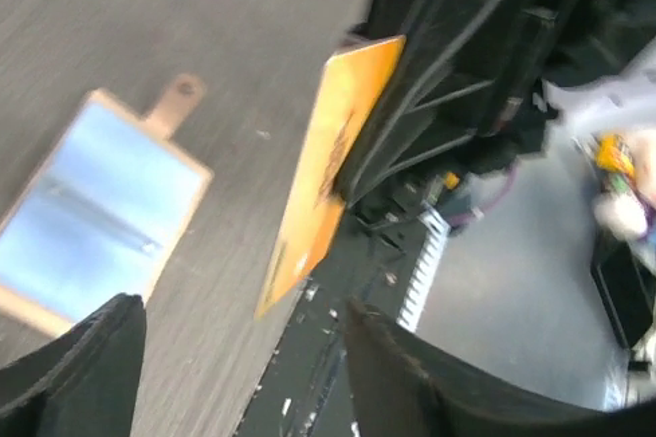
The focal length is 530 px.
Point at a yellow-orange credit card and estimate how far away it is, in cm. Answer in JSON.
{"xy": [356, 75], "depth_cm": 14.2}
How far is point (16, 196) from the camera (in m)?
0.327
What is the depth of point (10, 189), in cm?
32.5
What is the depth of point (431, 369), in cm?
8.9
